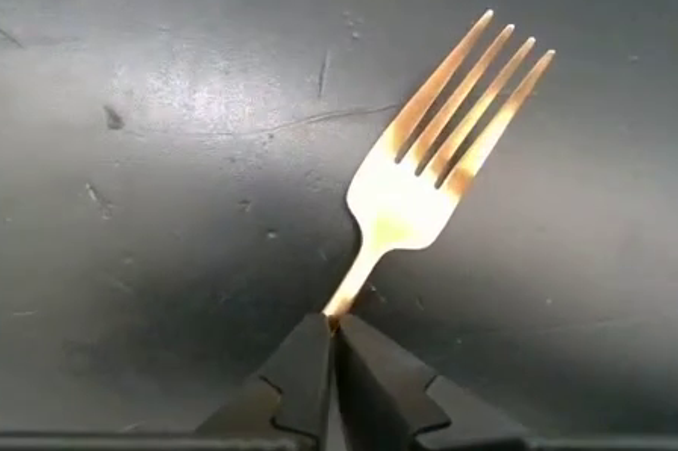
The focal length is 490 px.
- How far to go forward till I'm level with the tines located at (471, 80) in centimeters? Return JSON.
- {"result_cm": 2.9}
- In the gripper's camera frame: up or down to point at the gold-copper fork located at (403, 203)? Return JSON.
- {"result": "up"}
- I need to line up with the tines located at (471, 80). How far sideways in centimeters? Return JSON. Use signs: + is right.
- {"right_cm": 3.4}
